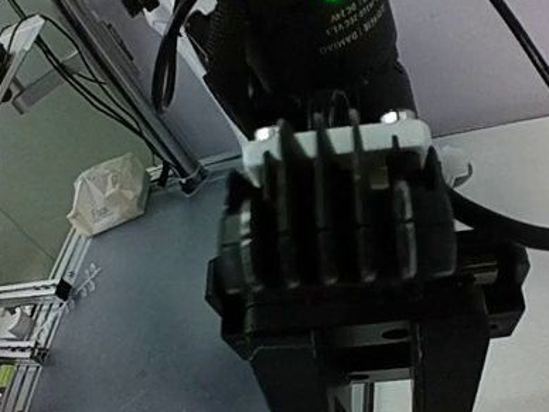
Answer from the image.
**How far away does point (109, 183) sit from the point where this was shot? Roughly is fine.**
Around 787 millimeters.

**If I'm looking through this camera, how far away is point (454, 125)? Roughly is fine.**
Point (454, 125) sits about 629 millimeters away.

**camera distance: point (152, 360) less than point (303, 113)? True or false?**
false

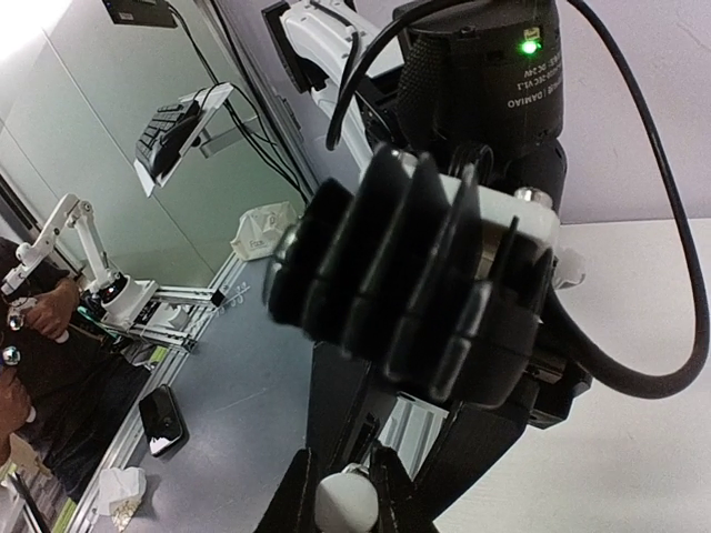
**How far away does point (579, 195) sit from the point where this was shot? Roughly is fine.**
Around 527 millimeters.

**If I'm looking through this camera, how far away is point (324, 383)? Roughly is fine.**
Point (324, 383) sits about 115 millimeters away.

**camera distance: point (631, 54) less than point (121, 94)? True or false?**
true

